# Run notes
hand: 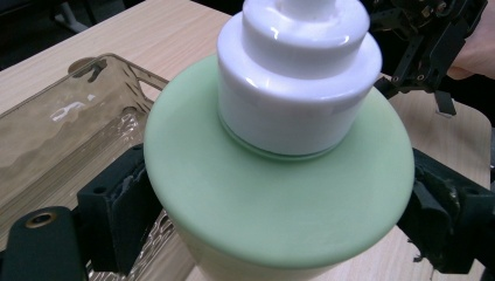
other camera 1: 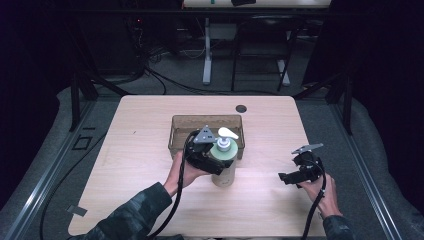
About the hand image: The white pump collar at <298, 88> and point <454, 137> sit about 38 cm from each other.
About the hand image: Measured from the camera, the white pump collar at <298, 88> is 5 cm away.
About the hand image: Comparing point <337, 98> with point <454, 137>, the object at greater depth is point <454, 137>.
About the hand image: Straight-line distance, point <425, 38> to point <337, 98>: 24 cm.
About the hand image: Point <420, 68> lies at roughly 22 cm from the camera.
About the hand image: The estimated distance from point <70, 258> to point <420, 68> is 27 cm.
